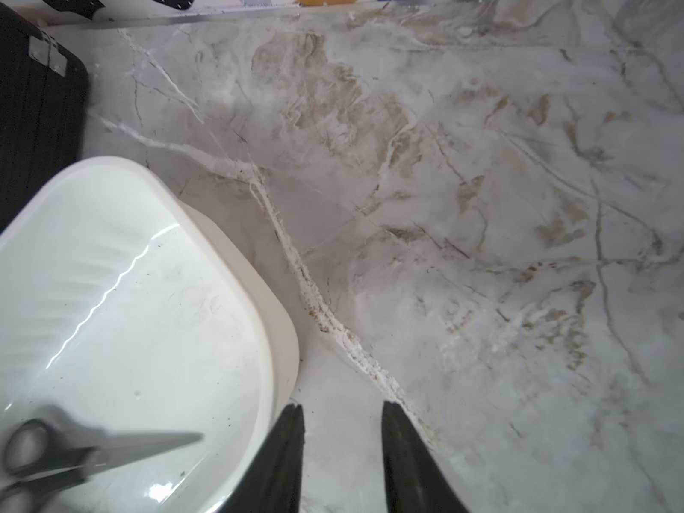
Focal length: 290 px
Operator: Not the pixel distance, the real one: how far is the spot at pixel (223, 225) from the spot at pixel (495, 92)? Round it. Reply in plain English.
Robot: Measured in 3D, the distance from the spot at pixel (223, 225) to the spot at pixel (495, 92) is 19 cm.
Operator: Can you measure the spot at pixel (507, 428) to the spot at pixel (673, 452)? Round it. Reply in plain English.
Robot: A string stretched from the spot at pixel (507, 428) to the spot at pixel (673, 452) would measure 7 cm.
Operator: Tell me how far into the scene the spot at pixel (507, 428) sits, measured from the camera. Round it. Reply in plain English.
Robot: From the viewpoint of this photo, the spot at pixel (507, 428) is 15 cm away.
Operator: Compute the depth of the spot at pixel (563, 461) in camera coordinates. Round it. Reply in plain English.
Robot: The camera sees the spot at pixel (563, 461) at a depth of 14 cm.
